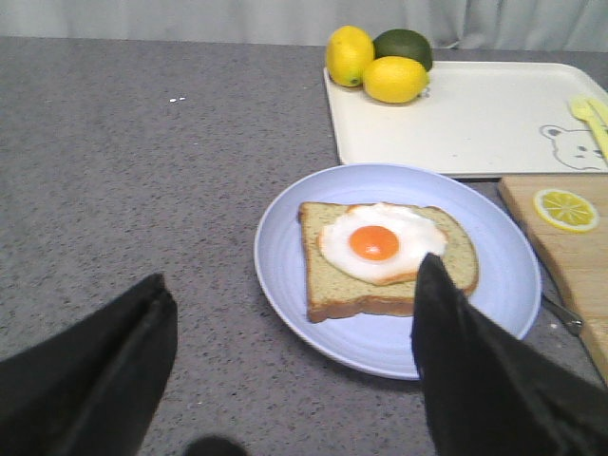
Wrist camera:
Question: how much farther is the surface at column 522, row 66 compared to the surface at column 370, row 89
Answer: 10.0 cm

Question: Depth-wise, which is further back, the surface at column 312, row 253 or the surface at column 41, row 351?
Answer: The surface at column 312, row 253

Question: Tell me the distance between the surface at column 318, row 180 and the surface at column 41, row 351.
Answer: 37.7 cm

Question: How far are the surface at column 370, row 89 and the surface at column 274, row 122 from each other?
Answer: 13.1 cm

Question: distance camera the surface at column 274, row 122
Answer: 56.8 cm

Question: Estimate the distance that separates the surface at column 351, row 303 and the surface at column 522, row 66.
Answer: 53.0 cm

Question: What's the distance from my viewpoint to the surface at column 318, row 180?
Answer: 44.3 cm

